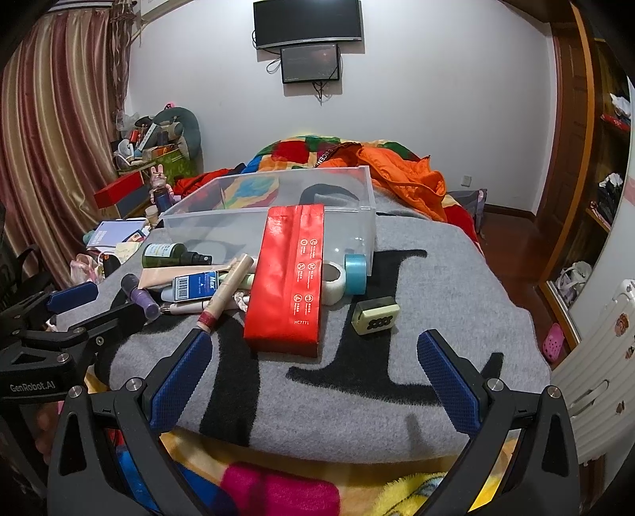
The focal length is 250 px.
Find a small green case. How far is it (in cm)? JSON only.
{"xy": [375, 316], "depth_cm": 18.2}
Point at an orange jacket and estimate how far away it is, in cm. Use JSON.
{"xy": [401, 175], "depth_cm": 54.4}
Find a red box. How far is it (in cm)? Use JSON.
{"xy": [292, 278], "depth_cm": 18.8}
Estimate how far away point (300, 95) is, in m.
1.465
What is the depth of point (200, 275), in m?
0.227
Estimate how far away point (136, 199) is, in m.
1.070
